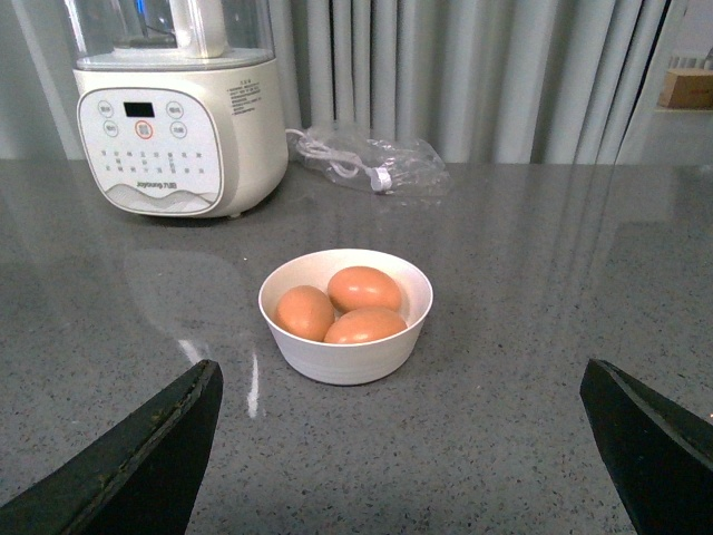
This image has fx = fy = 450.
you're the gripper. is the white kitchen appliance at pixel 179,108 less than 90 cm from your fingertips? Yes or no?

Yes.

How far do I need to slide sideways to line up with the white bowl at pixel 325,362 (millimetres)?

28 mm left.

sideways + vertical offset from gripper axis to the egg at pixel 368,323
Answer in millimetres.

2 mm left and 97 mm down.

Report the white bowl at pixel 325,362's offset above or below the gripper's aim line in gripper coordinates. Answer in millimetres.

113 mm down.

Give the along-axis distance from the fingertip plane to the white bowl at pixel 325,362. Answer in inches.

5.1 in.

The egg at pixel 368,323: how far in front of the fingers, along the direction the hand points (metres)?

0.150 m.

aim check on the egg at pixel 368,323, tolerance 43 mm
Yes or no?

No.

